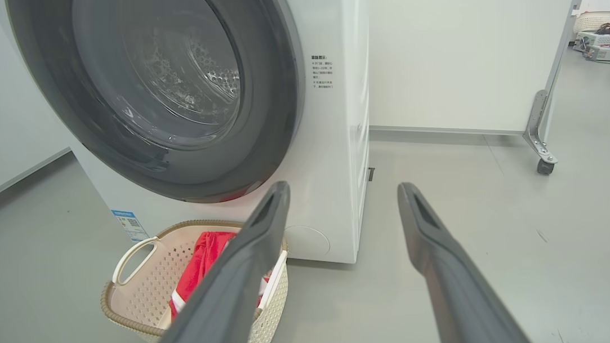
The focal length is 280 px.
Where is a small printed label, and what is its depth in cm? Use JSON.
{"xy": [126, 217], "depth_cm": 65.9}
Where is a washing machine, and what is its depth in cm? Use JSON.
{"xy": [196, 58], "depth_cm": 44.3}
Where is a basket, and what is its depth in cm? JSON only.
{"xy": [133, 301], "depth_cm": 49.2}
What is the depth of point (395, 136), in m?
1.202
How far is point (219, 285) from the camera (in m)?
0.067
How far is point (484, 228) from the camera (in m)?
0.718
